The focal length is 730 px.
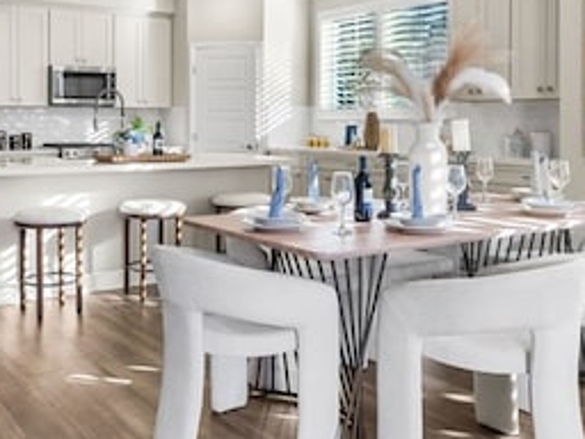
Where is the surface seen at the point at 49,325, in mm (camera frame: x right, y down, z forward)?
(-1424, 615, 4183)

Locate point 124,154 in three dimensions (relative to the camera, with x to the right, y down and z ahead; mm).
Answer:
(-1305, -505, 5504)

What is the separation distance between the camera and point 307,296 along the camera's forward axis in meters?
2.38

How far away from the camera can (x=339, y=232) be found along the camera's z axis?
2687mm

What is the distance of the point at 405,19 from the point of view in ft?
22.9

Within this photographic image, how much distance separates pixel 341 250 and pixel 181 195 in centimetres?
319

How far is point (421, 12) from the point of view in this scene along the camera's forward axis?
684 cm

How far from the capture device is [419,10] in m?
6.86

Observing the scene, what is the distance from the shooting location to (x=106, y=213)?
5069 millimetres

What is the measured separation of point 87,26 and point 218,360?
5510mm

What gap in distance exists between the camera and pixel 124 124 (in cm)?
796

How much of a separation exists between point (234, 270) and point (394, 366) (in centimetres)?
60

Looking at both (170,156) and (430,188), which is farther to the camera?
(170,156)

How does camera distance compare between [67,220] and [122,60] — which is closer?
[67,220]

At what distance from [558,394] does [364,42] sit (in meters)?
5.54

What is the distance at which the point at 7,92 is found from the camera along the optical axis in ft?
23.1

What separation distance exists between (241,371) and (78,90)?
523cm

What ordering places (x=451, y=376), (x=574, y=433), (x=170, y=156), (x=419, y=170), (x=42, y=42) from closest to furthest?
(x=574, y=433) < (x=419, y=170) < (x=451, y=376) < (x=170, y=156) < (x=42, y=42)

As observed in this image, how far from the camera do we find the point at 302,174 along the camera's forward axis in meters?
7.40

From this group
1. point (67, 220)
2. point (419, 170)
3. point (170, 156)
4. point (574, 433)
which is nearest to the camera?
point (574, 433)

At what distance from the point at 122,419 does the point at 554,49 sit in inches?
159

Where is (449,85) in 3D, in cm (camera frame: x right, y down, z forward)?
(64, -57, 313)

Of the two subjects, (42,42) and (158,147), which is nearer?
(158,147)
